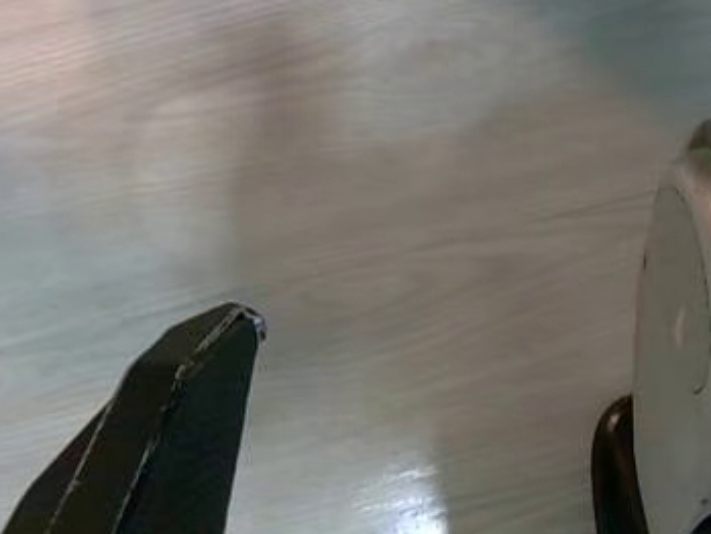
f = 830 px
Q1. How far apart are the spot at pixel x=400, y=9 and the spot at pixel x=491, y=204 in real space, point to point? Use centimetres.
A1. 14.2 cm.

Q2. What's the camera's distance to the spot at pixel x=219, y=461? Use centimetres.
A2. 9.5 cm.

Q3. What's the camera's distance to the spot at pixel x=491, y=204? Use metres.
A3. 0.495 m.

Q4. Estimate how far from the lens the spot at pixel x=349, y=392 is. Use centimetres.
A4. 48.9 cm.

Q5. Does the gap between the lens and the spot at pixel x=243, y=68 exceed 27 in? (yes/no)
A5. No.

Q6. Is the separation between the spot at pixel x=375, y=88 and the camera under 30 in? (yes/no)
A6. Yes.

